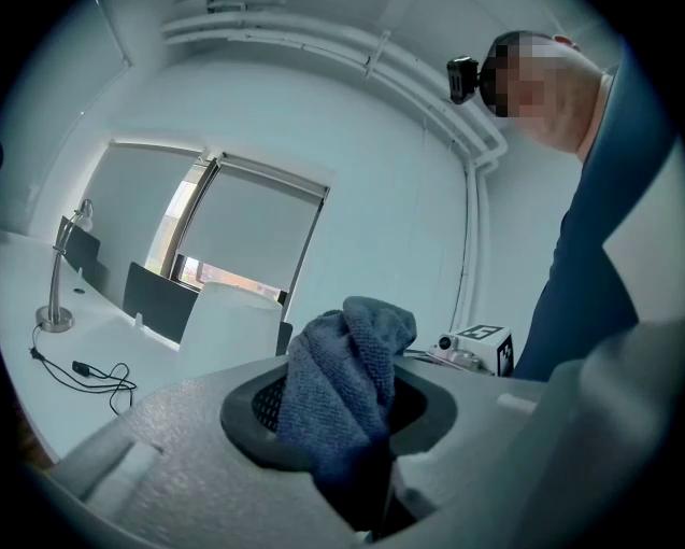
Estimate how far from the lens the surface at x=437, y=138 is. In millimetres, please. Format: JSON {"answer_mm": 1107}
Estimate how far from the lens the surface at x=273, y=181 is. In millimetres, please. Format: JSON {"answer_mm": 866}
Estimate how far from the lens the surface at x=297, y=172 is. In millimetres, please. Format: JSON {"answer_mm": 845}
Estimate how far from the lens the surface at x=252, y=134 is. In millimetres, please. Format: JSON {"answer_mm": 666}
